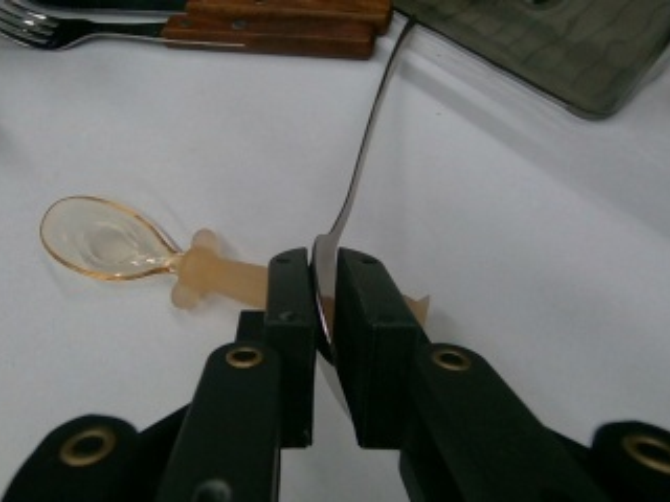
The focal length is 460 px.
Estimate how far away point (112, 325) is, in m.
0.151
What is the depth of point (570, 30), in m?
0.154
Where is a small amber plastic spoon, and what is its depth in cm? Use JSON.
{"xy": [101, 239], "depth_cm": 16.8}
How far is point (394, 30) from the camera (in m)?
0.204
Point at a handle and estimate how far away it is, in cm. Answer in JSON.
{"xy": [269, 36], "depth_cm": 20.1}
